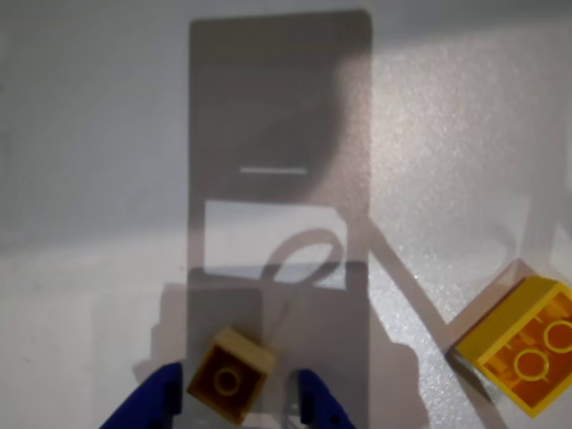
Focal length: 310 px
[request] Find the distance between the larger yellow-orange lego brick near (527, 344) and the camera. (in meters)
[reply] 0.113 meters from the camera.
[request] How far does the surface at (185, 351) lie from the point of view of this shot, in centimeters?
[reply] I'd say 14.1 centimeters.
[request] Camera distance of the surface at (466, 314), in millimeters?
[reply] 127 millimeters or so.
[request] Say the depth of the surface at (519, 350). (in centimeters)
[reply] 11.2 centimeters or so.
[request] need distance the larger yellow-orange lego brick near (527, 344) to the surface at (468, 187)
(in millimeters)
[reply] Just about 62 millimeters.
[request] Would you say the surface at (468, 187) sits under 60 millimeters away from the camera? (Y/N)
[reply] N.
